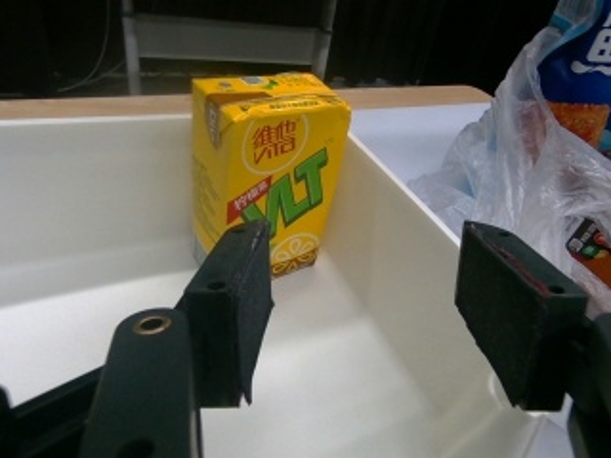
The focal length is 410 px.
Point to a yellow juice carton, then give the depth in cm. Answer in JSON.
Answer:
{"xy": [270, 163], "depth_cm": 18.7}

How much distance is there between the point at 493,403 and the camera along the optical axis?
142 mm

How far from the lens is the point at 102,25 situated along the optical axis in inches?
60.62

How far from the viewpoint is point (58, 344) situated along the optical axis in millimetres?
194

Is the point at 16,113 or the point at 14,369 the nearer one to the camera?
the point at 14,369

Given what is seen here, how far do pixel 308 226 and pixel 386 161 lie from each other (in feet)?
0.601

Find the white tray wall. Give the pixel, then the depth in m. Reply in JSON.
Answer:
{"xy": [44, 163], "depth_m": 0.197}

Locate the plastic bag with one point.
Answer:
(512,163)

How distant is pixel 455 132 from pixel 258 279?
439 millimetres

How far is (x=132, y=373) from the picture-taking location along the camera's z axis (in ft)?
0.190

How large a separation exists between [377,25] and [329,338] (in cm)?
223.5

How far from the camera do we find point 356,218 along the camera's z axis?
229 millimetres

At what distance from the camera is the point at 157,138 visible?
0.213m

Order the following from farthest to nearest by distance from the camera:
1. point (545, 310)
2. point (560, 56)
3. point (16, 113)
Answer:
1. point (16, 113)
2. point (560, 56)
3. point (545, 310)

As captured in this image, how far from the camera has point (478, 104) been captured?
0.560 metres

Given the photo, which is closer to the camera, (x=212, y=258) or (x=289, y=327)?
(x=212, y=258)

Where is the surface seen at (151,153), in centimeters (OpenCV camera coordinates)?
(-7.9, -3.9, 21.7)

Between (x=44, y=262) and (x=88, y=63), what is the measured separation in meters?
1.691

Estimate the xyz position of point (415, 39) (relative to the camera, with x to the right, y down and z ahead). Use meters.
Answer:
(0.614, -1.061, 2.273)

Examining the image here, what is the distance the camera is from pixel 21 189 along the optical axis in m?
0.199
